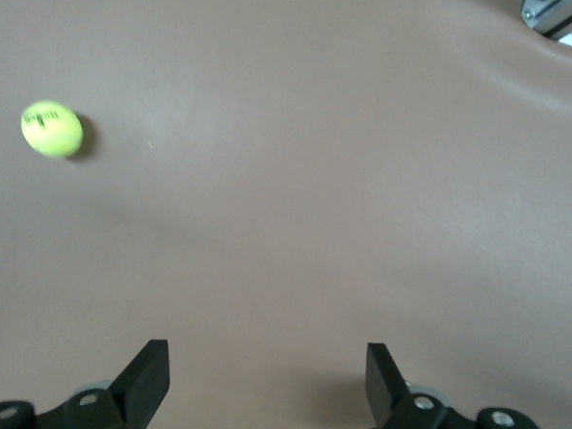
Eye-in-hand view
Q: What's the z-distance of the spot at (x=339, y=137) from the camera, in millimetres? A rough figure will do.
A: 510
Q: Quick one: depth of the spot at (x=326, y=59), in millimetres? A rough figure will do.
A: 504
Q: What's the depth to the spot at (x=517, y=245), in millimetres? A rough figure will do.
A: 504
